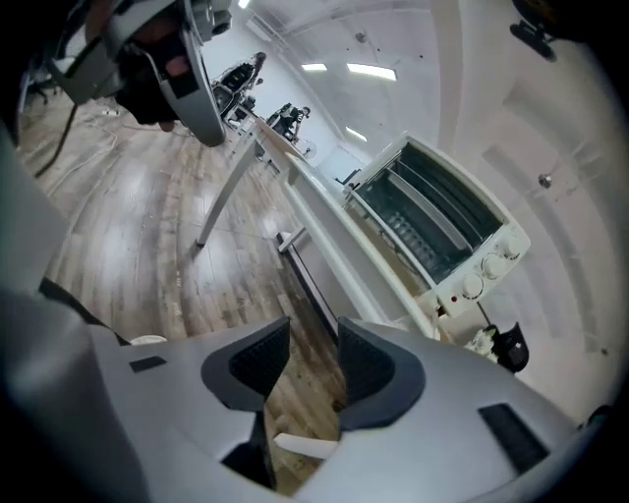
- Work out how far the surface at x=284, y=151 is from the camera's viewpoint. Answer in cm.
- Roughly 36.0 centimetres.
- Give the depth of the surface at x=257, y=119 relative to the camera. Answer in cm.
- Roughly 47.0 centimetres.
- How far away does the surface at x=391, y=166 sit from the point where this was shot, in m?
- Roughly 0.357 metres.
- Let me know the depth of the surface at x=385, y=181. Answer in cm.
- Roughly 38.9 centimetres.
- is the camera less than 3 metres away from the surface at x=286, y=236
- Yes.
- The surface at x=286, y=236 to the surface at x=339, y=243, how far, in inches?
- Roughly 52.0 inches.
